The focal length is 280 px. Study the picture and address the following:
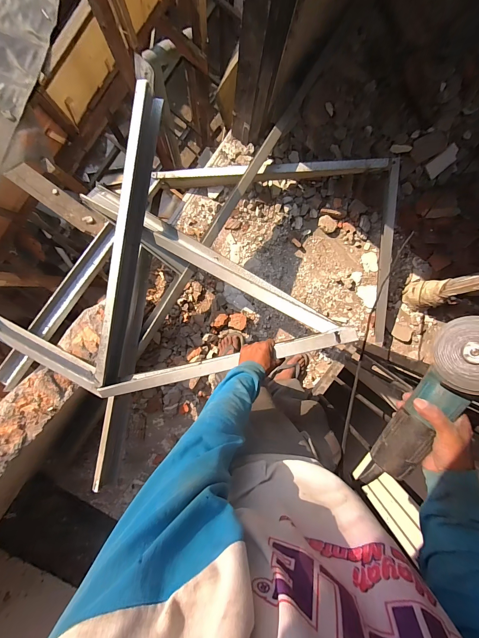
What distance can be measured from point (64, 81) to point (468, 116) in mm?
1779

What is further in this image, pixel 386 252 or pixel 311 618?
pixel 386 252

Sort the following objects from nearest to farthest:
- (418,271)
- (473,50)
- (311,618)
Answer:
1. (311,618)
2. (473,50)
3. (418,271)

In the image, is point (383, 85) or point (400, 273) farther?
point (400, 273)

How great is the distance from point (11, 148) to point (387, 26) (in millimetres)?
1519

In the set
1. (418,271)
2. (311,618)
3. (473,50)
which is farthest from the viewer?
(418,271)

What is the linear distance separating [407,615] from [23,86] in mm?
1908

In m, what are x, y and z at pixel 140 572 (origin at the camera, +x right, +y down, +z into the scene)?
(-0.071, 0.183, 0.200)

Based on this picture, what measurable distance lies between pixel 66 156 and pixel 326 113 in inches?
56.24

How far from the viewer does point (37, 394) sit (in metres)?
0.915

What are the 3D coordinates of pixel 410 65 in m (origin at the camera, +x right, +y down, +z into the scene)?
(0.627, -0.929, 1.032)

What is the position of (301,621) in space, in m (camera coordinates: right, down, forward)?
(0.042, 0.205, 0.188)

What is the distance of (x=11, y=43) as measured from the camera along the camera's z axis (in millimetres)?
1182

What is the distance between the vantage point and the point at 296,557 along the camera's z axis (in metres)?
0.248

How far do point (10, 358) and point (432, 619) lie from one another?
1.310 m

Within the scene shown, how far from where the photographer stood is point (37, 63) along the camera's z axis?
1.214m

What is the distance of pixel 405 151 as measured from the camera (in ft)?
3.827

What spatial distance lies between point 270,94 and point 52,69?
1.063 meters

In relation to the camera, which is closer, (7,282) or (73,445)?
(73,445)

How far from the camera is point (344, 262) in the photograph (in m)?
1.313

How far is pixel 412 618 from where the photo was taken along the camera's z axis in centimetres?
22.1

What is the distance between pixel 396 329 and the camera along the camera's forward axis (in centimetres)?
135.9

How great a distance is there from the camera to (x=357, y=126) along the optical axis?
1.149m
